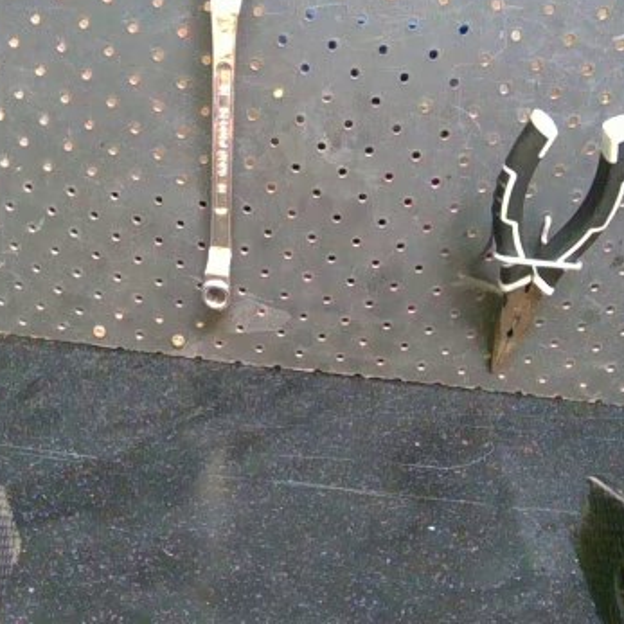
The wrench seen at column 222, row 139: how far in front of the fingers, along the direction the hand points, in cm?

24.8 cm forward.

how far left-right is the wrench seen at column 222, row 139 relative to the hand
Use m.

0.048 m to the left, approximately.

